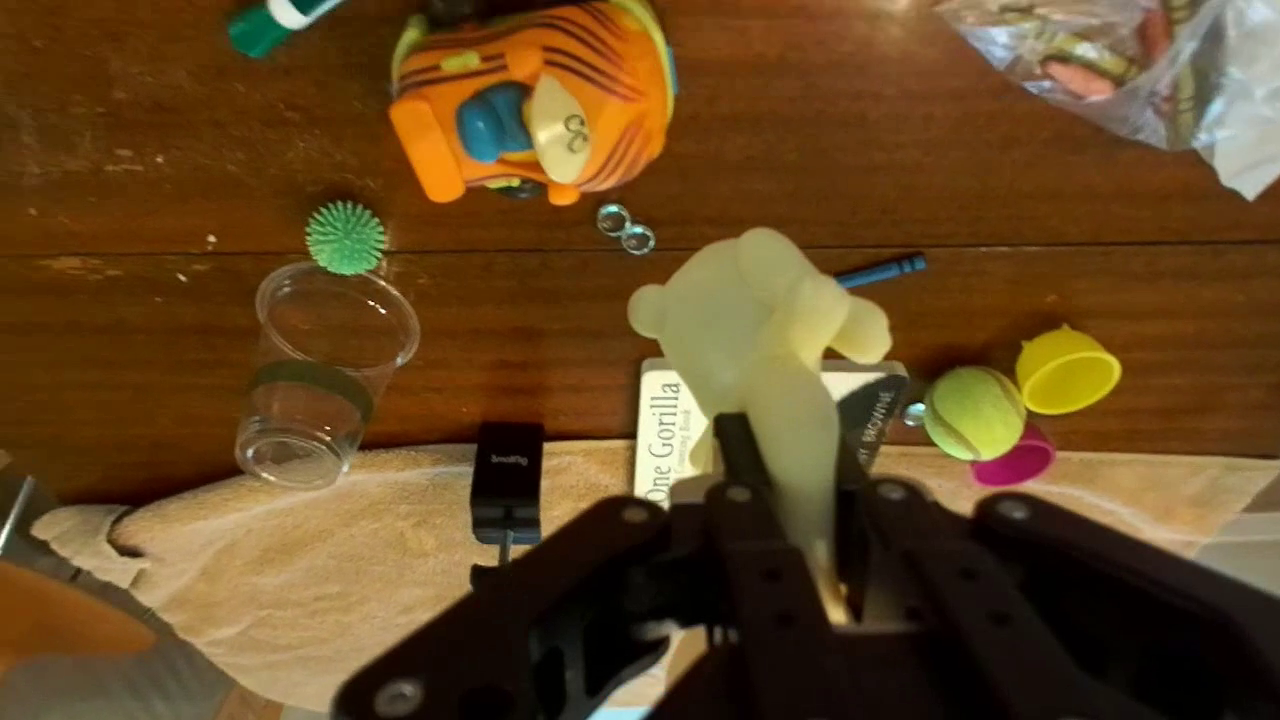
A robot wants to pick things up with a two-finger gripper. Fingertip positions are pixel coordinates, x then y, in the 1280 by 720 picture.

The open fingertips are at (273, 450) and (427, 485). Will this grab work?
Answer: No

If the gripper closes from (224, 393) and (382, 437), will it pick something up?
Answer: Yes

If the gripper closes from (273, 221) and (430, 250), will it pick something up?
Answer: Yes

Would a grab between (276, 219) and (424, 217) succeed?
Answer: Yes

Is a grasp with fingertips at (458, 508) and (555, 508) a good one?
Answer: Yes

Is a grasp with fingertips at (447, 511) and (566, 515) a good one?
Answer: Yes

